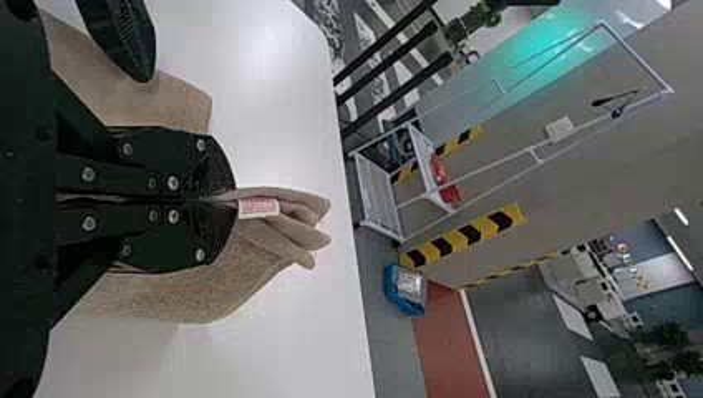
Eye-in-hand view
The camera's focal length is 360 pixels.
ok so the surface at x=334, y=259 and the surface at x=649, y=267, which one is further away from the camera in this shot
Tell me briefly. The surface at x=649, y=267 is farther.
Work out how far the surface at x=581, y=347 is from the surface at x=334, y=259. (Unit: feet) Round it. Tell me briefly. About 22 ft.
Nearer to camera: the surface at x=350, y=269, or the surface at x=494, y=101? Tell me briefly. The surface at x=350, y=269 is nearer.
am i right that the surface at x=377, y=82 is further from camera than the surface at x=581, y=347 no
